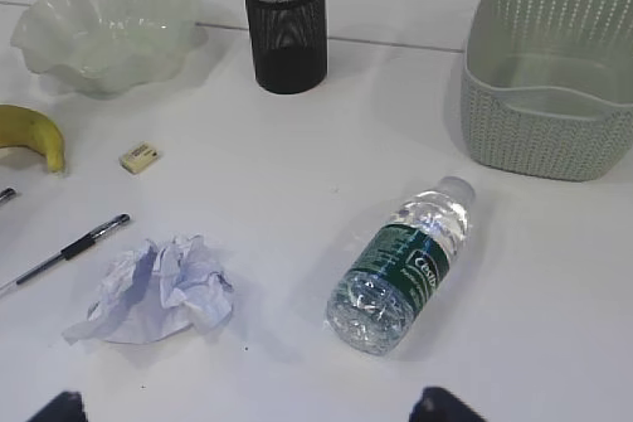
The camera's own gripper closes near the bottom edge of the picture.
How far is it from the fingertips to the white cap? 41.0 cm
Say which of the bottle and the paper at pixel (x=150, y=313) is closer to the gripper's fingertips. the bottle
